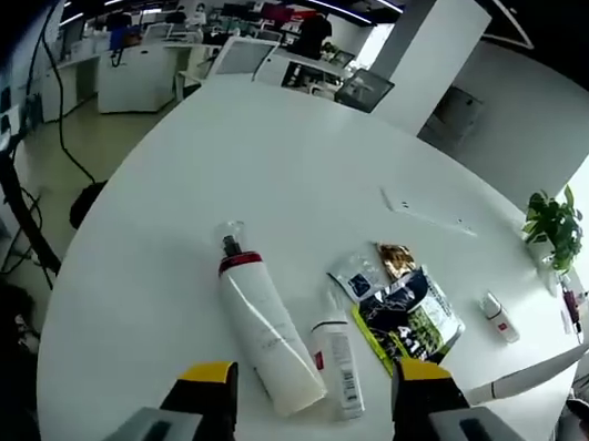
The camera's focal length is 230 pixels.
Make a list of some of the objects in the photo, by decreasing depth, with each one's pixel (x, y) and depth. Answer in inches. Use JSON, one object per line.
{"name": "black office chair", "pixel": [365, 90], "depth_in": 64.2}
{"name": "white desk", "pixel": [273, 72], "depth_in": 61.3}
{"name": "small white bottle", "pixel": [490, 306], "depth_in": 12.3}
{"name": "clear plastic packet", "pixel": [361, 274], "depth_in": 10.6}
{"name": "small white bottle", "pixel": [329, 348], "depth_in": 7.0}
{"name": "small white bottle", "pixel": [266, 331], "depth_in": 6.2}

